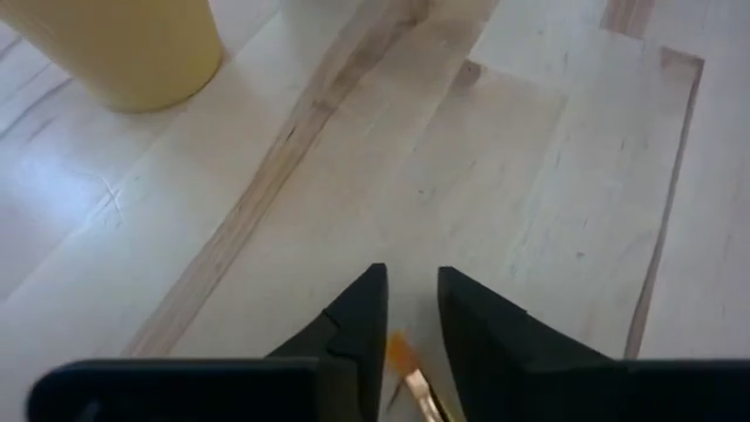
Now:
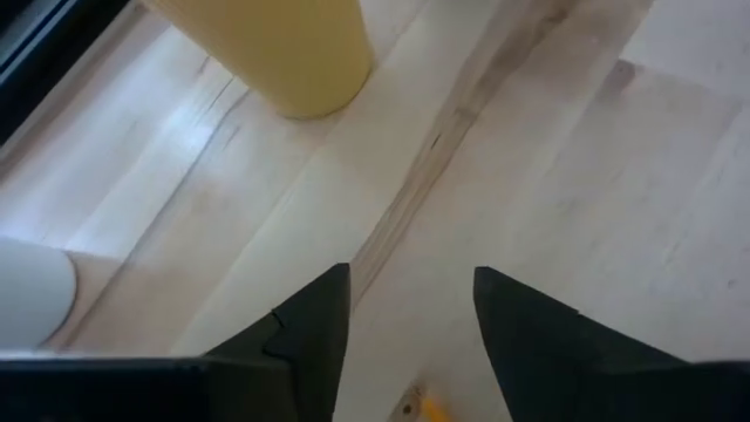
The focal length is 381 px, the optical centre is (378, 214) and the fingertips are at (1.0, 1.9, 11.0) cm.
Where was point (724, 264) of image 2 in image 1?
[571, 240]
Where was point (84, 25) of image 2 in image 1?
out of view
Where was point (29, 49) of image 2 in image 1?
out of view
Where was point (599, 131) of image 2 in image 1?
[453, 124]
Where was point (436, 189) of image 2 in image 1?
[291, 181]
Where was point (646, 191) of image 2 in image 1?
[497, 177]
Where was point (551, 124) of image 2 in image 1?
[409, 117]
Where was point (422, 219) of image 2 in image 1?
[276, 213]
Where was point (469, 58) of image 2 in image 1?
[327, 55]
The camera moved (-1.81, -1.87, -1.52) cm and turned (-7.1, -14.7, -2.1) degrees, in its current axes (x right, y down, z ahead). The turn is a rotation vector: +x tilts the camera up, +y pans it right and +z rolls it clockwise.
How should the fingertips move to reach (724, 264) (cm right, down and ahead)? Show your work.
Match in image 1: (571, 240)
Lens distortion: small
Corrected for the turn = (571, 240) rotated by (7.1, 14.7, 2.1) degrees = (715, 203)
Parallax in y = 203 − 264 = -61 px
Pixels from centre = 203 − 214 = -11 px
Depth = (focal length × move down − pixels from centre × move ahead) / parallax = (381 × (-1.87) − (-11) × (-1.52)) / (-61) = (-712.47 − 16.72) / (-61) = -729.19 / (-61) = 12.0 cm
Right of the camera ≈ 11.1 cm
Down from the camera ≈ 1.6 cm
Offset = (right, down, depth) − fingertips = (11.1, 1.6, 12.0) − (1.0, 1.9, 11.0) = (10.1, -0.3, 1.0) cm
Between the fingers? no
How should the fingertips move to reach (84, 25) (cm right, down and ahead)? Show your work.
Match in image 1: out of view, so can't triangulate
Depth by eye ≈ 23.2 cm
Right of the camera ≈ -18.1 cm
Down from the camera ≈ -11.7 cm
Offset = (right, down, depth) − fingertips = (-18.1, -11.7, 23.2) − (1.0, 1.9, 11.0) = (-19.1, -13.6, 12.2) cm
Between the fingers? no
